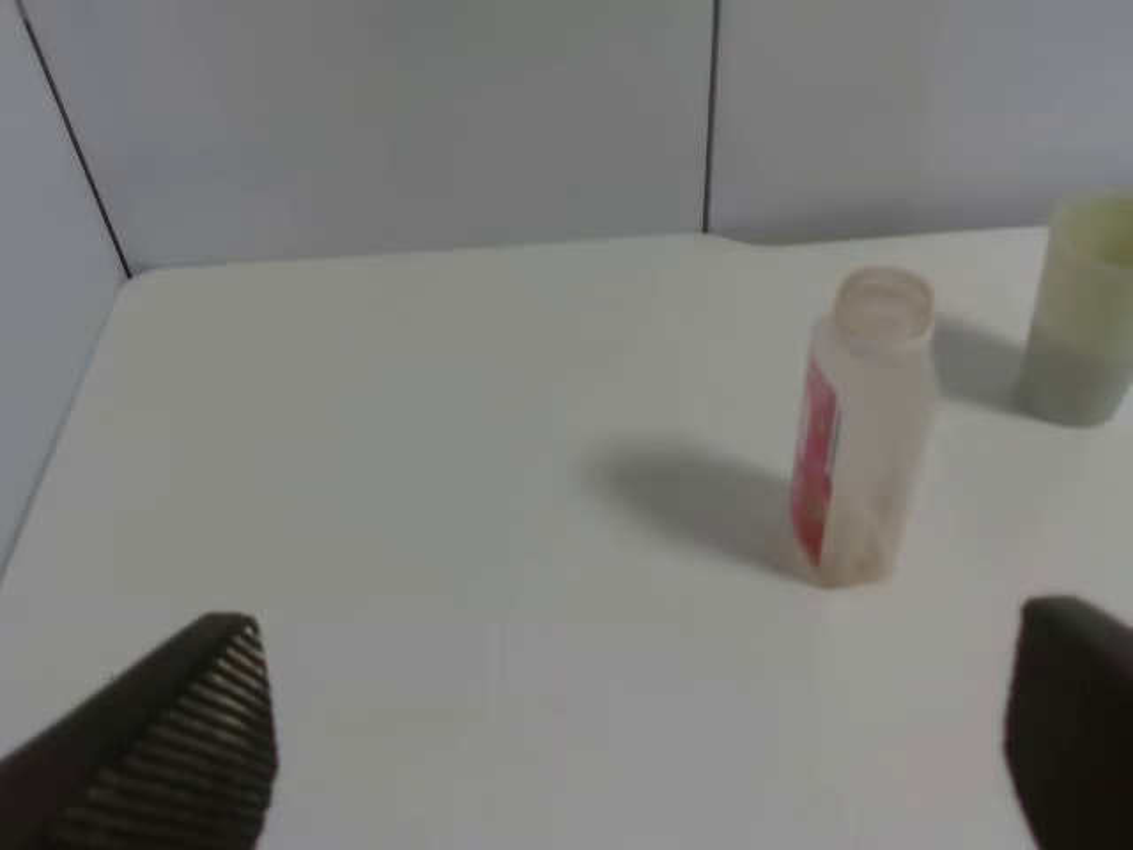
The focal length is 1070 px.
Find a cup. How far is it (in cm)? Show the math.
Pixel: (1075, 379)
Opposite edges: (1076, 200), (1076, 424)
Size in pixels = 424 − 200 = 224 px
Actual size ≈ 11.7 cm
Distance from the camera = focal length × actual size / size in pixels = 1070 × 11.7 / 224 = 55.9 cm
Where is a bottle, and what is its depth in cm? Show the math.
Pixel: (871, 372)
Opposite edges: (800, 419), (926, 437)
Size in pixels = √((926 − 800)² + (437 − 419)²) = 127 px
Actual size ≈ 5.2 cm
Distance from the camera = focal length × actual size / size in pixels = 1070 × 5.2 / 127 = 43.8 cm
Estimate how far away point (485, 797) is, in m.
0.434
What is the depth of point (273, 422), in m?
0.619
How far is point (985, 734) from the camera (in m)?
0.444
